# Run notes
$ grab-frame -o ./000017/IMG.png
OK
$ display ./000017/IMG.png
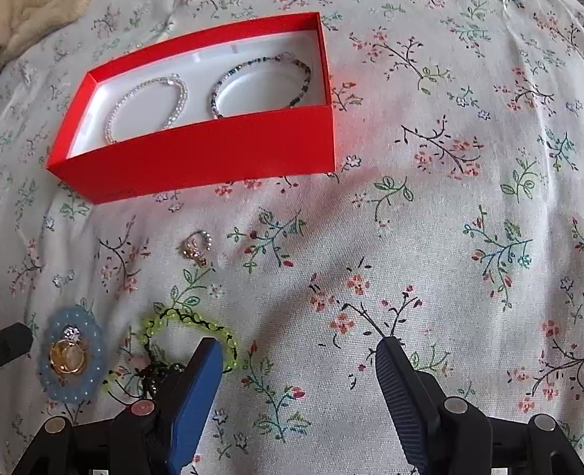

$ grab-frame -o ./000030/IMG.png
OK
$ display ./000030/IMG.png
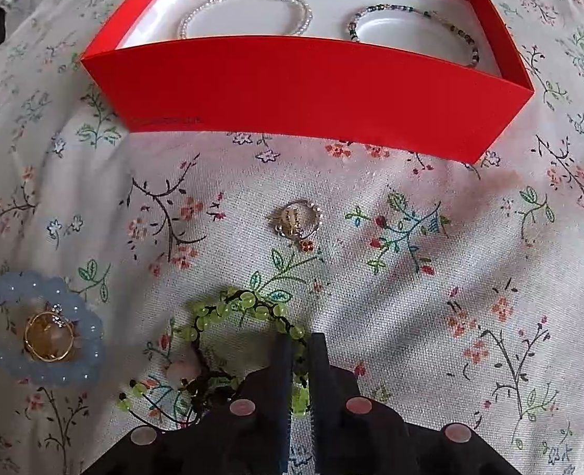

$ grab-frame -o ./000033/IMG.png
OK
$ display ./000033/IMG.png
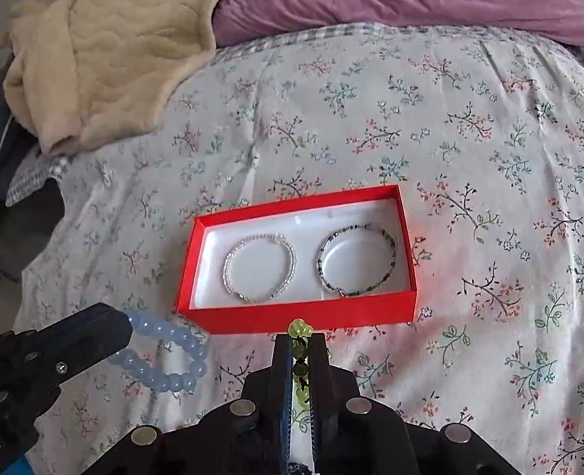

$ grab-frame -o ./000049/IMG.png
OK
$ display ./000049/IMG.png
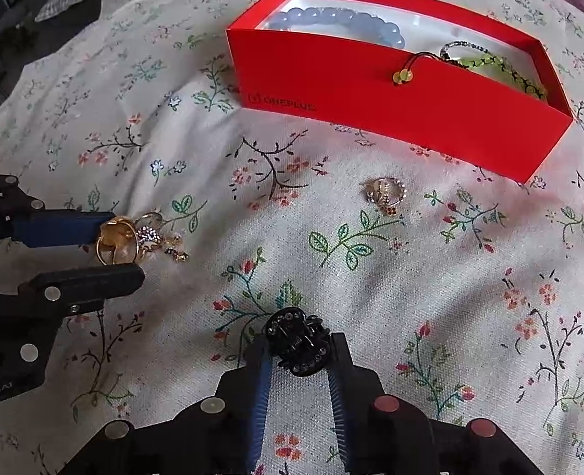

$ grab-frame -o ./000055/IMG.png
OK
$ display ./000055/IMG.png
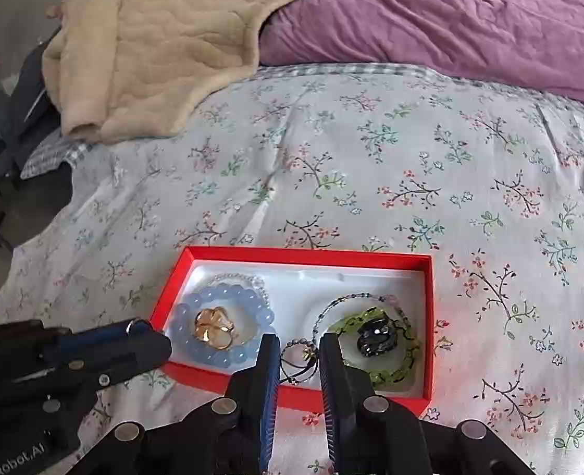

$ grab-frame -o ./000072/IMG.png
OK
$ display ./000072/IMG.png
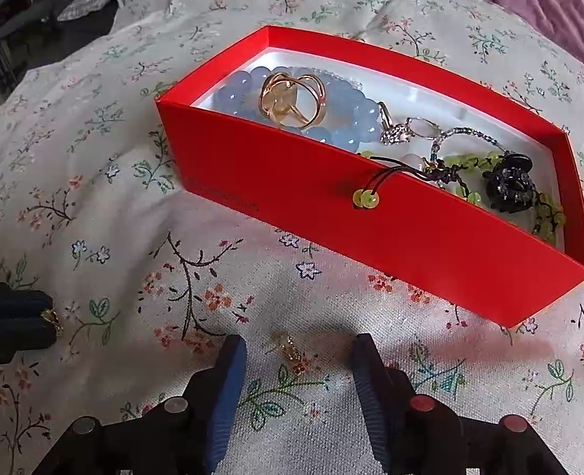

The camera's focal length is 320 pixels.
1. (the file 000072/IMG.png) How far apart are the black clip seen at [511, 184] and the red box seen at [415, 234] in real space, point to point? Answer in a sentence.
The distance is about 5.1 cm.
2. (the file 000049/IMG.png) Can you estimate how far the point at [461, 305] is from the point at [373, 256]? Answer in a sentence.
The distance is about 4.4 cm.
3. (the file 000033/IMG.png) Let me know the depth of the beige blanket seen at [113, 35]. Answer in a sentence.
Its depth is about 59.0 cm.
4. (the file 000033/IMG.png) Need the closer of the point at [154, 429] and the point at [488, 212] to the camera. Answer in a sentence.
Pretty sure it's the point at [154, 429].
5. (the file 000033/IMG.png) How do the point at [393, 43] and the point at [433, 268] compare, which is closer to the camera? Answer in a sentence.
The point at [433, 268] is the nearer one.
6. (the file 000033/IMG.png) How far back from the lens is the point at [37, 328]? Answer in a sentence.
It's about 38.0 cm away.
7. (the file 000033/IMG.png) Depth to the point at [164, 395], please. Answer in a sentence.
I'd say 25.4 cm.
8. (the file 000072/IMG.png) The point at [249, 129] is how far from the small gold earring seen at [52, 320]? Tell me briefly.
Around 11.9 cm.
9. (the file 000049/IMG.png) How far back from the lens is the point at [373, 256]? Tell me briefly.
13.6 cm from the camera.
